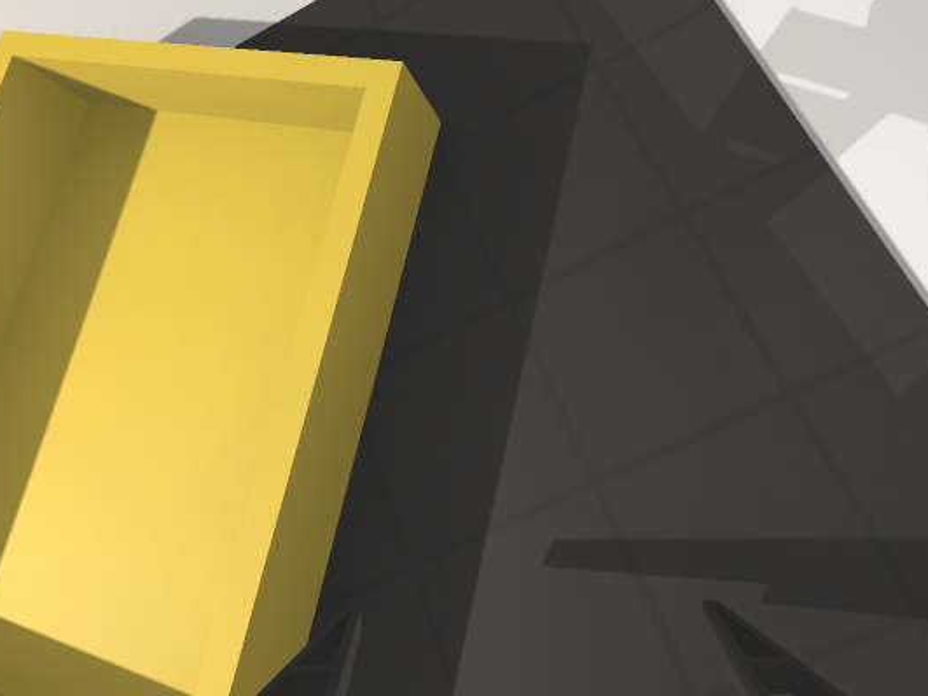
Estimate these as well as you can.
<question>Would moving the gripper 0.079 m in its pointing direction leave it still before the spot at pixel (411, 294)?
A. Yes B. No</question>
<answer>B</answer>
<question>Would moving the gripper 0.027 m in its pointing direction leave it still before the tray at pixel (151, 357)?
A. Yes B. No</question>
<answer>A</answer>
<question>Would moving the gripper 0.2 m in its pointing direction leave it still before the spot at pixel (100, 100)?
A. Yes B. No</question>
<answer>B</answer>
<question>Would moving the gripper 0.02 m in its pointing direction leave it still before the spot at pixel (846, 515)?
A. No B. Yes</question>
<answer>A</answer>
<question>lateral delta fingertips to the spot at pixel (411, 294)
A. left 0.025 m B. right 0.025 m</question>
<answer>A</answer>
